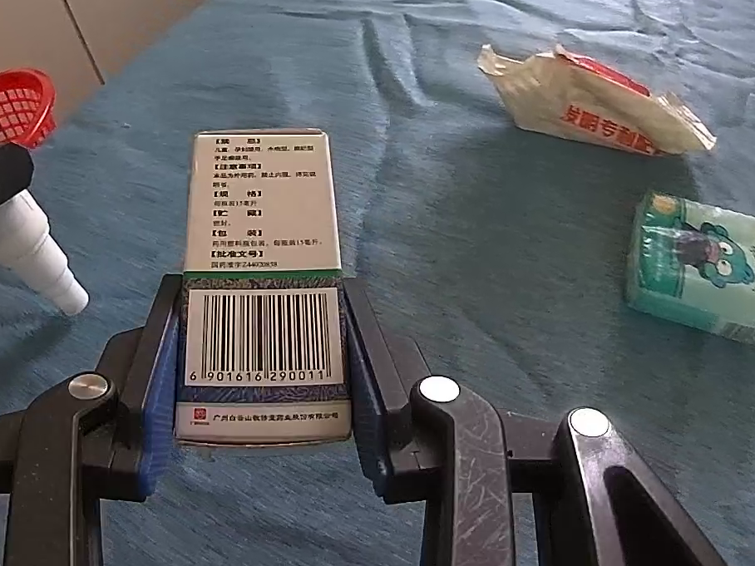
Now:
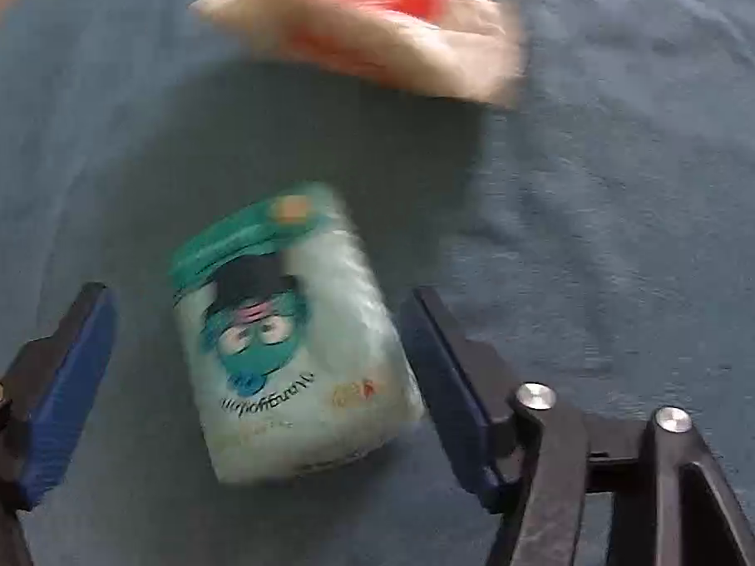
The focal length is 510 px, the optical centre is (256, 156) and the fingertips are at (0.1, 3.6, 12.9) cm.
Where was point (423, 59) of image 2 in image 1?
[674, 126]
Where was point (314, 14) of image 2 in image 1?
[593, 92]
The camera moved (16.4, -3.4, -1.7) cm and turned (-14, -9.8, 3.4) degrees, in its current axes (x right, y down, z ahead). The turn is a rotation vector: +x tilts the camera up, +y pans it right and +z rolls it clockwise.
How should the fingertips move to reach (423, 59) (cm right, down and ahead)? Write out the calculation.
Match in image 1: (674, 126)
Lens distortion: too large to triangulate
Depth by eye ≈ 14.7 cm
Right of the camera ≈ 5.1 cm
Down from the camera ≈ -2.9 cm
Offset = (right, down, depth) - fingertips = (5.1, -2.9, 14.7) - (0.1, 3.6, 12.9) = (5.0, -6.5, 1.8) cm
Between the fingers? no
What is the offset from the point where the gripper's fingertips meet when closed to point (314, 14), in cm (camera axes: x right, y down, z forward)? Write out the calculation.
Match in image 1: (593, 92)
Lens distortion: too large to triangulate
Depth by eye ≈ 16.8 cm
Right of the camera ≈ 2.0 cm
Down from the camera ≈ -4.8 cm
Offset = (right, down, depth) - fingertips = (2.0, -4.8, 16.8) - (0.1, 3.6, 12.9) = (1.9, -8.4, 3.9) cm
Between the fingers? no
